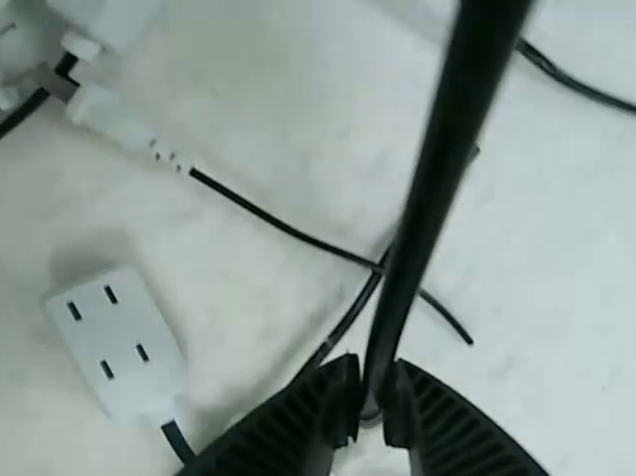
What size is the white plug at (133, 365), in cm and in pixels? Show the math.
Actual size ~ 5.8 cm
Edges: (86, 282), (166, 422)
Size in the image = sqrt((166 - 86)**2 + (422 - 282)**2) = 161 px
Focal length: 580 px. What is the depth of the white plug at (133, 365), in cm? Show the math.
Distance from the camera = focal length * actual size / size in the image = 580 * 5.8 / 161 = 20.9 cm
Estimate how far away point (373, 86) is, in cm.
22.2
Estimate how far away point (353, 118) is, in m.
0.224
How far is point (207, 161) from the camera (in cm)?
21.3
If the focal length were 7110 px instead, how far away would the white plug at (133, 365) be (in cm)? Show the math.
Distance from the camera = focal length * actual size / size in the image = 7110 * 5.8 / 161 = 256.1 cm
